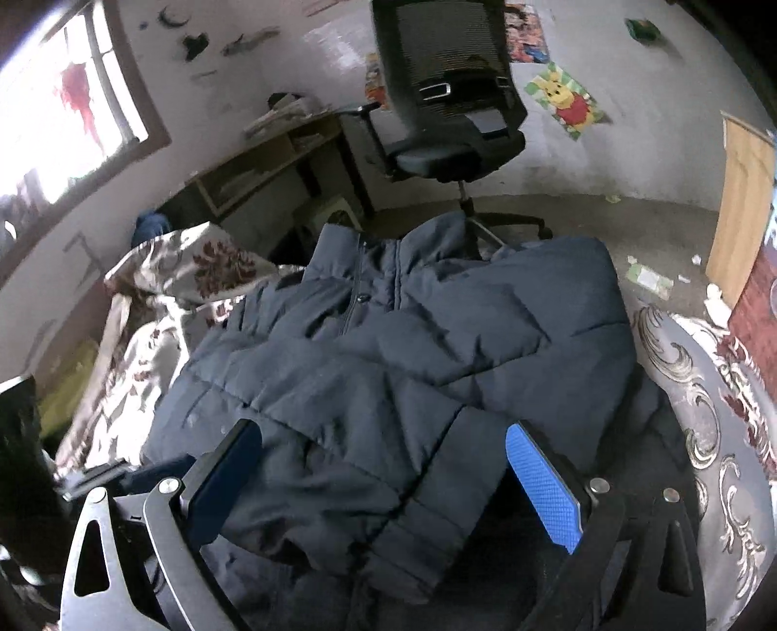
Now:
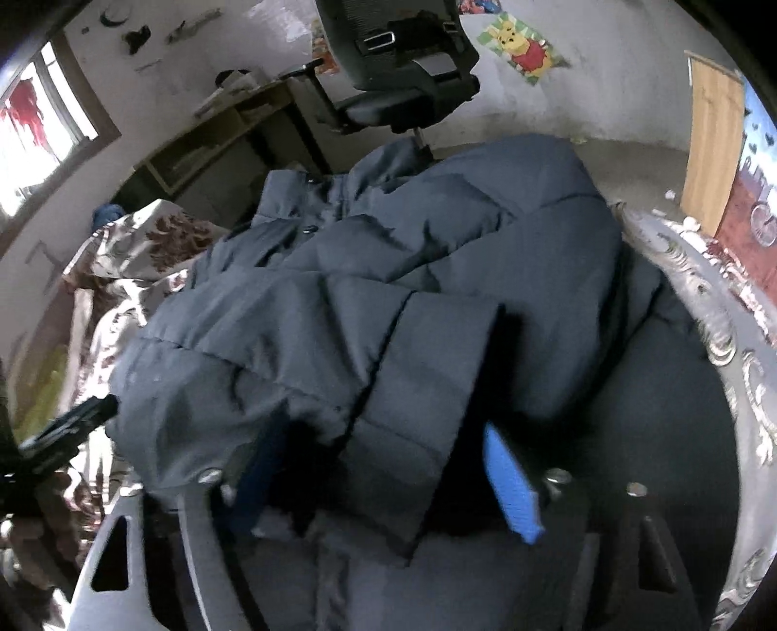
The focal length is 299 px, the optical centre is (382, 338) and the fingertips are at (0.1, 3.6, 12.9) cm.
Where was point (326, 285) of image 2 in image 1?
[390, 384]
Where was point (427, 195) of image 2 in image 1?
[479, 304]
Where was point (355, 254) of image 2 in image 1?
[414, 354]
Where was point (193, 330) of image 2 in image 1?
[262, 394]
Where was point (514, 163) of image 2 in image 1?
[557, 280]
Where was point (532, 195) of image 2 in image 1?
[569, 321]
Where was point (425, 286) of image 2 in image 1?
[471, 395]
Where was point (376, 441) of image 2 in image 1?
[420, 516]
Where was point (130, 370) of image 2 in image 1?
[190, 411]
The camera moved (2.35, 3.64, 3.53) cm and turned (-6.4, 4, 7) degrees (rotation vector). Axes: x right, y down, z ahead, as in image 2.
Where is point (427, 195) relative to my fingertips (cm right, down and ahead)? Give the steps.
Match in image 1: (479, 304)
Lens distortion: too large to triangulate
Depth by eye ~ 18.1 cm
Right of the camera ~ 2.9 cm
Down from the camera ~ -9.5 cm
Offset = (right, down, depth) - fingertips = (2.9, -9.5, 18.1) - (0.1, 3.6, 12.9) = (2.8, -13.1, 5.2) cm
Is that point where the fingertips would close? no
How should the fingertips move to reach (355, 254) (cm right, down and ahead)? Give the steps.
Match in image 1: (414, 354)
Lens distortion: small
Corrected for the turn = (414, 354) rotated by (6.4, -4, -7) degrees = (393, 318)
Parallax in y = 318 - 254 = 64 px
Pixels from centre = 318 - 338 = -20 px
Depth = (focal length * move down - pixels from centre * move ahead) / parallax = (299 * 3.64 - (-20) * 3.53) / 64 = (1088.36 - (-70.6)) / 64 = 1158.96 / 64 = 18.1 cm
Right of the camera = (x - centre x) * depth / focal length = (355 - 382) * 18.1 / 299 = -1.6 cm
Down from the camera = (y - centre y) * depth / focal length = (254 - 338) * 18.1 / 299 = -5.1 cm
Offset = (right, down, depth) - fingertips = (-1.6, -5.1, 18.1) - (0.1, 3.6, 12.9) = (-1.7, -8.7, 5.2) cm
Is that point where the fingertips would close? no
